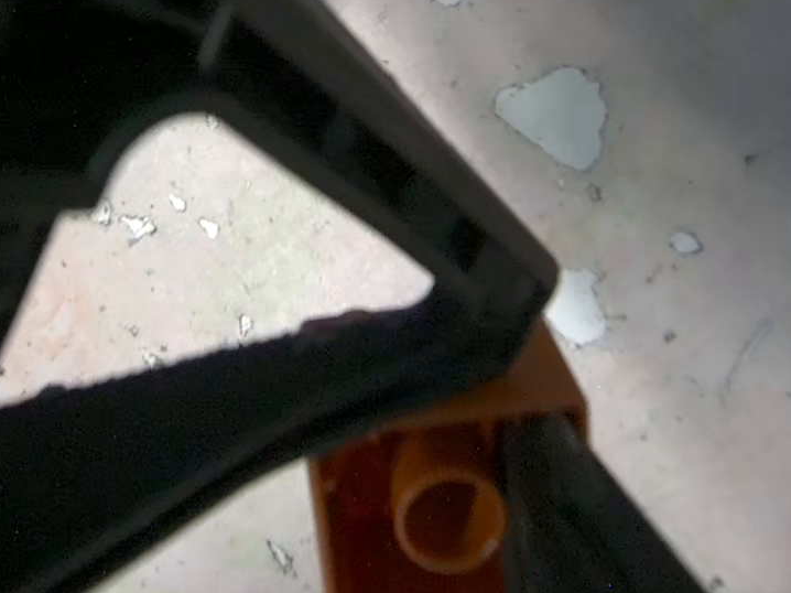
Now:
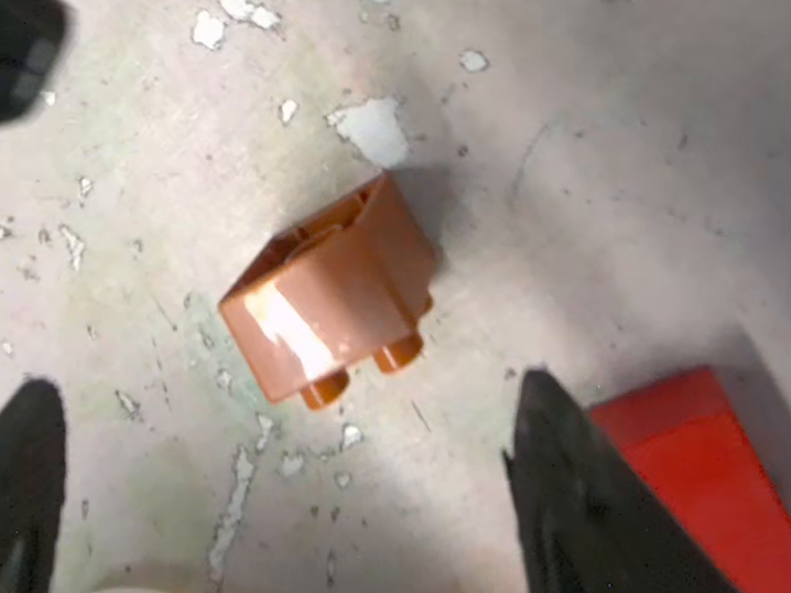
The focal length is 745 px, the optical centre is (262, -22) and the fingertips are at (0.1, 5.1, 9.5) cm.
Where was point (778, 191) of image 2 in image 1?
out of view
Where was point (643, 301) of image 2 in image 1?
out of view
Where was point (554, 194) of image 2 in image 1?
[775, 395]
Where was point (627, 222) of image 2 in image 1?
out of view
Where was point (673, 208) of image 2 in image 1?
out of view
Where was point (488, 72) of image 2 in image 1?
[701, 256]
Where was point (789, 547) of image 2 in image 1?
out of view
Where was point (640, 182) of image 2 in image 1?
out of view
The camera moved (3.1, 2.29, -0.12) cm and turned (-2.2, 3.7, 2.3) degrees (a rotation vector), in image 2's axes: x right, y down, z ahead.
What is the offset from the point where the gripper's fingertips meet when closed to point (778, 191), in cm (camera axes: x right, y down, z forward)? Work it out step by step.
In image 1: out of view, so can't triangulate
Depth ≈ 13.5 cm
Right of the camera ≈ 9.3 cm
Down from the camera ≈ 3.6 cm
From the fingertips = (right, down, depth) − fingertips = (9.3, 3.6, 13.5) − (0.1, 5.1, 9.5) = (9.2, -1.5, 4.0) cm
Between the fingers? no
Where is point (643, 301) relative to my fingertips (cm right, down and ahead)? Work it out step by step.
In image 1: out of view, so can't triangulate
Depth ≈ 14.3 cm
Right of the camera ≈ 7.3 cm
Down from the camera ≈ 5.8 cm
From the fingertips = (right, down, depth) − fingertips = (7.3, 5.8, 14.3) − (0.1, 5.1, 9.5) = (7.2, 0.7, 4.8) cm
Between the fingers? no
